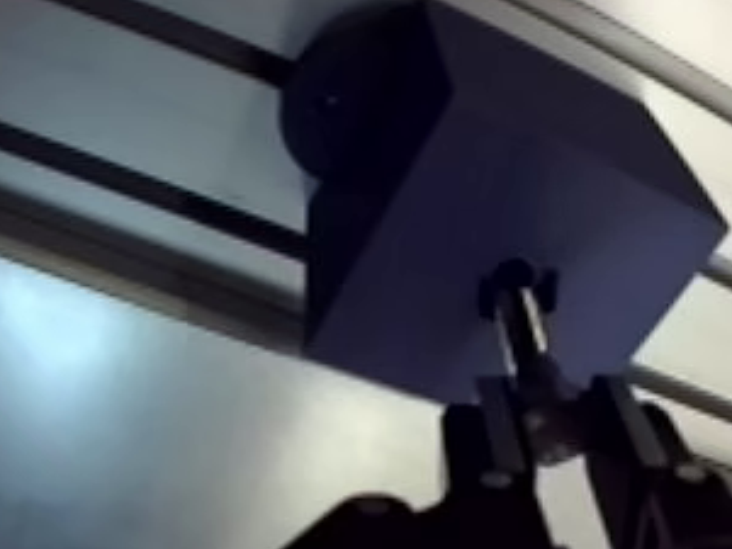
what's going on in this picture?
a dark gripper is lined up with a metal key-like piece at a hole in a dark blue block, which sits on a pale surface with dark grooves.
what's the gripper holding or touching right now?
a shiny metal key-like piece
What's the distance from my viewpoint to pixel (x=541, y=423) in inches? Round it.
7
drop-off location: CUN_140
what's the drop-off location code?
CUN_140
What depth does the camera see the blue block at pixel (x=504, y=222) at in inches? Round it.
8
